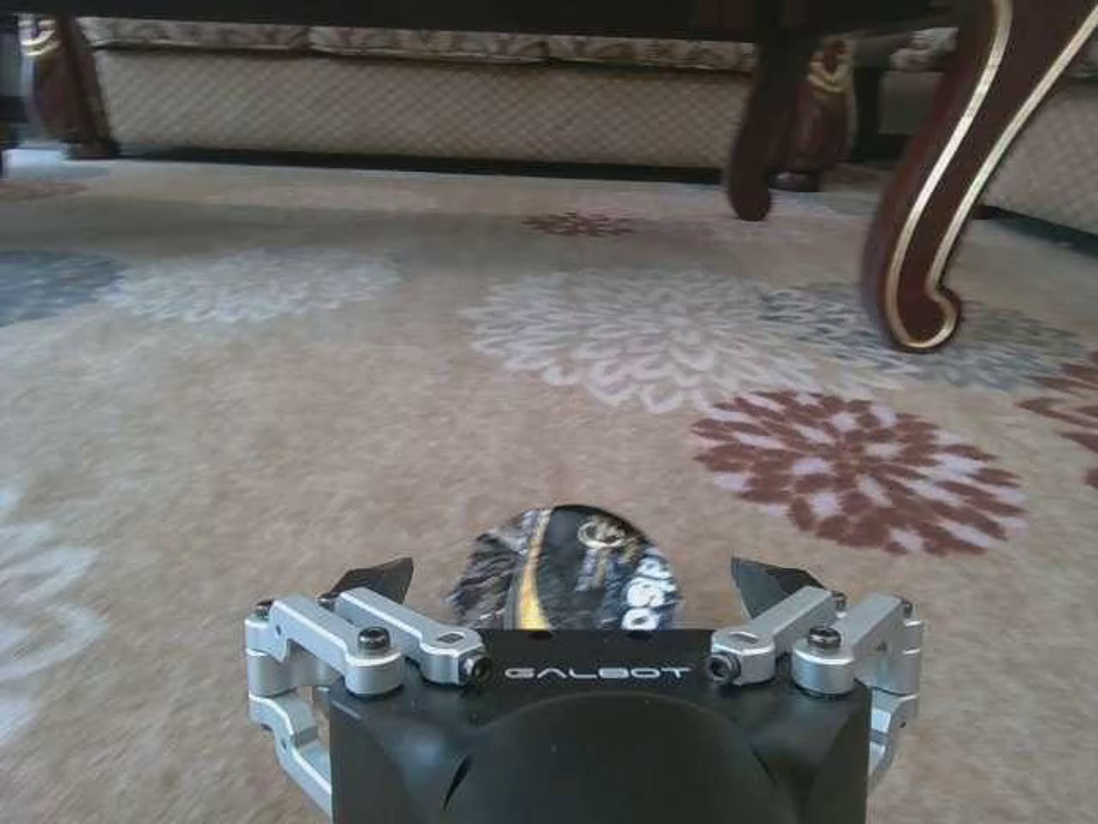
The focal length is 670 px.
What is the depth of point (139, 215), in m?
1.133
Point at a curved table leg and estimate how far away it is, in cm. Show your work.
Pixel: (783, 60)
Edges: (743, 118), (786, 130)
Size in the image = √((786 - 743)² + (130 - 118)²) = 45 px
Real size ≈ 8.4 cm
Depth = focal length × real size / size in the image = 670 × 8.4 / 45 = 125.1 cm
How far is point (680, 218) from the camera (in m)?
1.257
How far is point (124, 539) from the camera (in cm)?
36.2
